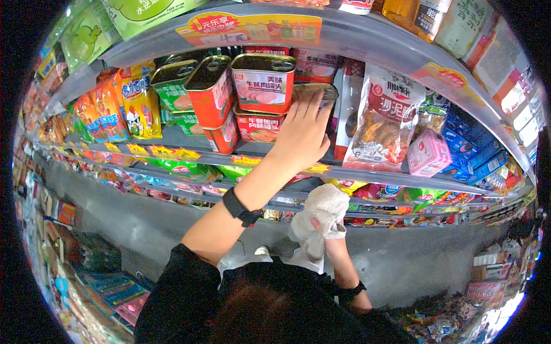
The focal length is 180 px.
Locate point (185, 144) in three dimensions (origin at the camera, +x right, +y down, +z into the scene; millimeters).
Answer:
(-240, -66, 392)

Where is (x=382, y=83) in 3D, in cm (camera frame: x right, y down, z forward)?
(18.9, -16.2, 26.0)

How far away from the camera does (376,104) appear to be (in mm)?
280

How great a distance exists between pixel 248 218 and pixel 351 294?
299 millimetres

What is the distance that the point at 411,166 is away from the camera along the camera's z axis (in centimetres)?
34.9

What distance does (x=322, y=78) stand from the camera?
12.96 inches

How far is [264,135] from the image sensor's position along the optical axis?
0.361m

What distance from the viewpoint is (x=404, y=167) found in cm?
37.0

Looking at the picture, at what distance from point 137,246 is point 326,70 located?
201.8 centimetres

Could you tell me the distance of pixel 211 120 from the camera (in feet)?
0.898

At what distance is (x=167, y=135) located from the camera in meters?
0.391

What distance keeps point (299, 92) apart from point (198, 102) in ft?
0.646

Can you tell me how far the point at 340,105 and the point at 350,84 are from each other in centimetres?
5.0

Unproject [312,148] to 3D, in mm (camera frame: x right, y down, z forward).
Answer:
(47, -33, 262)

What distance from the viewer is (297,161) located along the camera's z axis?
0.257 metres

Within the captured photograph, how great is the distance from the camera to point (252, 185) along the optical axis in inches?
9.56

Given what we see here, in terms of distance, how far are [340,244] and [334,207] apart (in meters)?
0.083
